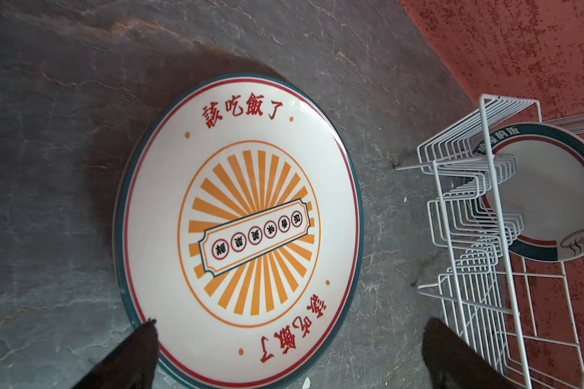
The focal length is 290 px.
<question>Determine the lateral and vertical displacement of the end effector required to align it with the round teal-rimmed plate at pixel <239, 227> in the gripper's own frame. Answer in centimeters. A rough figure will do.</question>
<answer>Go 3 centimeters left and 4 centimeters down.</answer>
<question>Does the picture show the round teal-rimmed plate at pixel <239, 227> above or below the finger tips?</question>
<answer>The round teal-rimmed plate at pixel <239, 227> appears above the finger tips in the picture.</answer>
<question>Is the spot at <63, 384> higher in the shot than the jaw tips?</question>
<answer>No.</answer>
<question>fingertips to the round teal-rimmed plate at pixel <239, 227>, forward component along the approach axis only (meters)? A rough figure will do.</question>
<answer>Estimated 0.11 meters.</answer>
